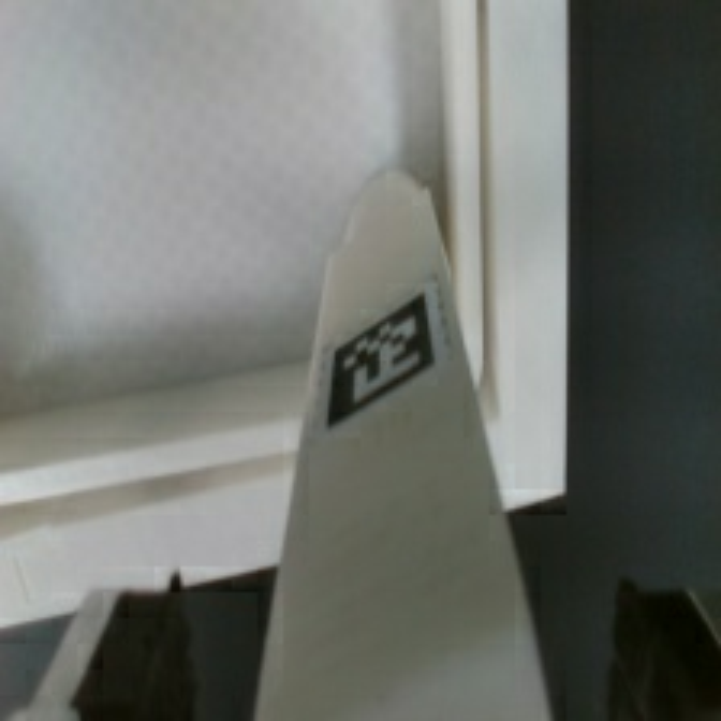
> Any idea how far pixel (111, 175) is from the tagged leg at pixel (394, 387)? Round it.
13 centimeters
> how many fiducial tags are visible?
There's one tag.
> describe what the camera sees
A long white tapered piece with a black and white square marker near its rounded tip points up toward the camera, in front of a white-framed panel with a light grey inside on a dark surface, with the gripper's fingers at the bottom corners.
